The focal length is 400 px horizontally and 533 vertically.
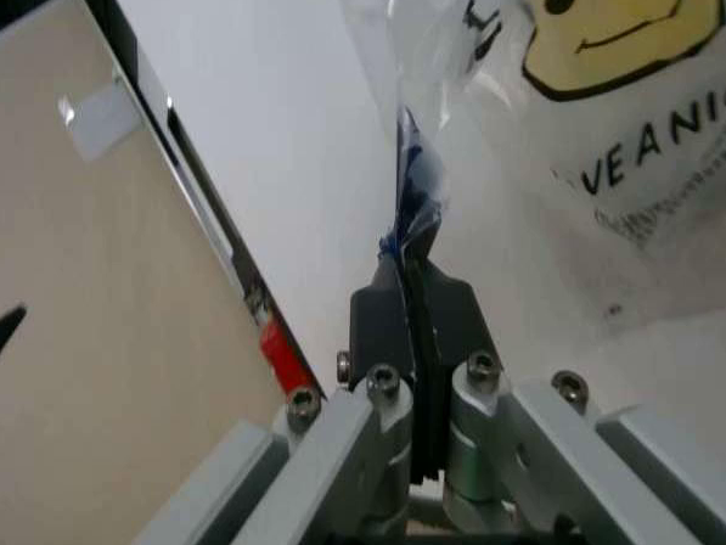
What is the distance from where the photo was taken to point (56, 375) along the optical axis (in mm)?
1673

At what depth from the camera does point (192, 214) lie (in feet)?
6.31

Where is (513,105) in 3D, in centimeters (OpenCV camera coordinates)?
(11.5, -9.6, 29.9)

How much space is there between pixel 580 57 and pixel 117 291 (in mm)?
1995

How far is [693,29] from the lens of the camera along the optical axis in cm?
22.9

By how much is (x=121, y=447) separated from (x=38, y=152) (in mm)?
1026

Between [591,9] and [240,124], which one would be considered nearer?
[591,9]

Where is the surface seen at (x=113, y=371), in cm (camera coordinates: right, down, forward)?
(-112.0, 33.3, 175.0)

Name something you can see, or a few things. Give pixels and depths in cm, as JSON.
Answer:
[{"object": "yellow smiley", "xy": [614, 31], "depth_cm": 25.1}]

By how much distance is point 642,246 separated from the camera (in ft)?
0.94

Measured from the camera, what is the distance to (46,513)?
5.298 ft

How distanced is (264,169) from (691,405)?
24.81 inches

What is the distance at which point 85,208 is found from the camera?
5.843 feet

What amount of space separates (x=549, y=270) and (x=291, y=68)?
38.5 cm

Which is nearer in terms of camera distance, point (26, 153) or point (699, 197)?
point (699, 197)

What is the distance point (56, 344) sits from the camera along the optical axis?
1.69 metres

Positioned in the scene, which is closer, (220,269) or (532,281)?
(532,281)

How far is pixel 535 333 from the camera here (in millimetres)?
421
